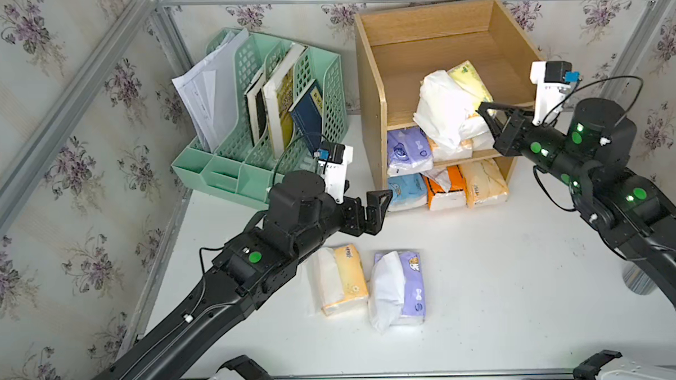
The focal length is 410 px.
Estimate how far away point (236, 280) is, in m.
0.488
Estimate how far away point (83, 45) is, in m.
0.787
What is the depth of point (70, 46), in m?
0.732
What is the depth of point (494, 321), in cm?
84.7
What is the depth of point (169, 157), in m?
1.015
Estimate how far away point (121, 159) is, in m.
0.886
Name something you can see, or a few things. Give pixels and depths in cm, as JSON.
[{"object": "dark blue book", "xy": [307, 112], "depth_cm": 103.0}, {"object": "white paper stack", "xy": [210, 91], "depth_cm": 93.1}, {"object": "white cover book", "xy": [256, 95], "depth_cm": 97.4}, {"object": "yellow cover book", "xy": [279, 90], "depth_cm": 91.8}]
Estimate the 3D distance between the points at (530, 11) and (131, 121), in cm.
98.6
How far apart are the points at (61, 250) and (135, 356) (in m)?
0.436
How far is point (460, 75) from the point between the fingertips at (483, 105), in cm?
7.2
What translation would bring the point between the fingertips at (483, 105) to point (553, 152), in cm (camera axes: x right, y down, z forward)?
7.3, 7.4, -10.1
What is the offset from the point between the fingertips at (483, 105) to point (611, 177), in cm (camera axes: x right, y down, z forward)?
12.2, 10.6, -15.8
